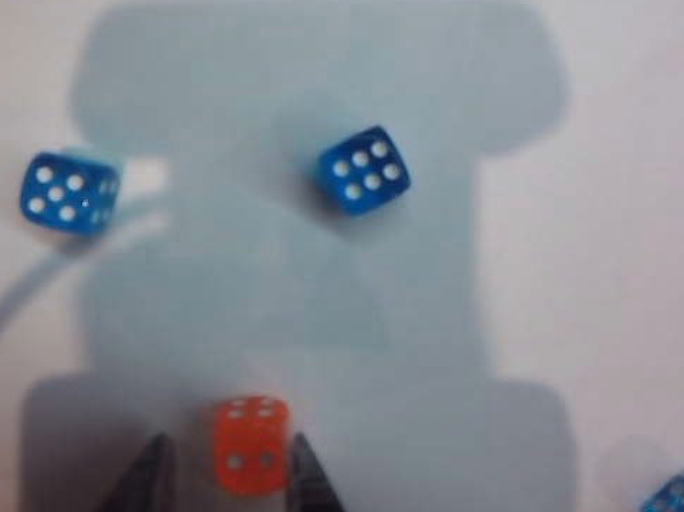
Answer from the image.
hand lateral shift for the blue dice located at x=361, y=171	Right: 0.8 inches
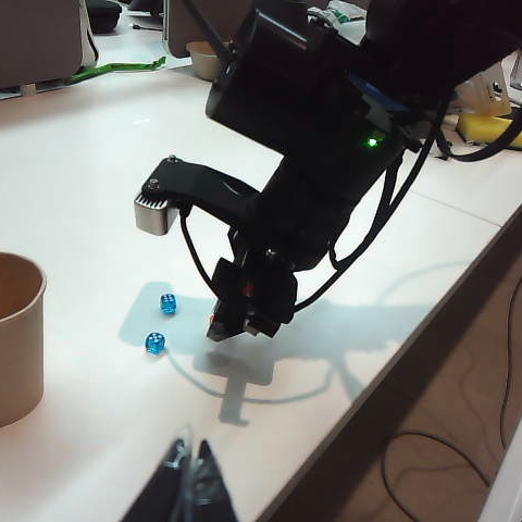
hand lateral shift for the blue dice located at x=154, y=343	Left: 2.2 inches
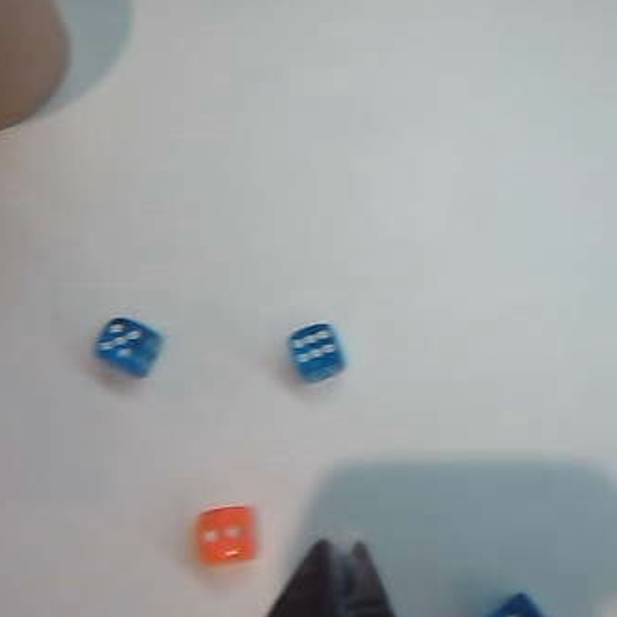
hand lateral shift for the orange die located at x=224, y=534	Left: 1.5 inches
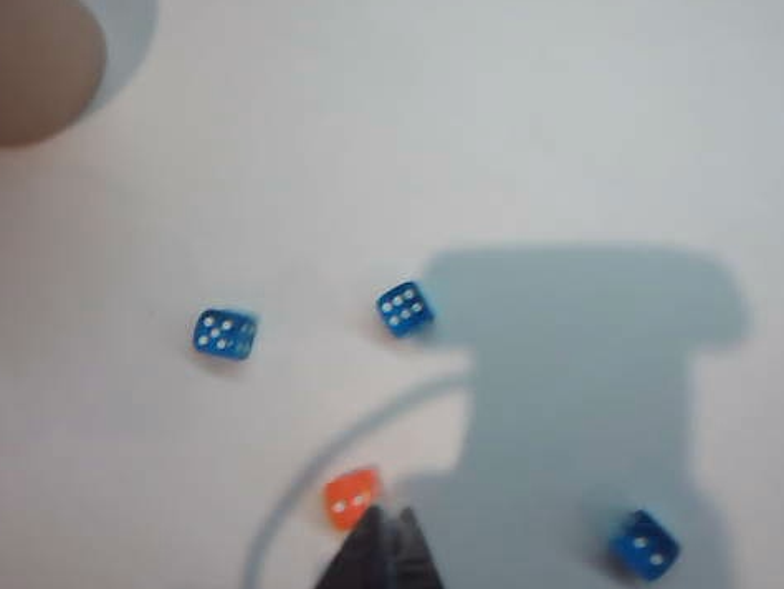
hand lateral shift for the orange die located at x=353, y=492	Left: 0.7 inches
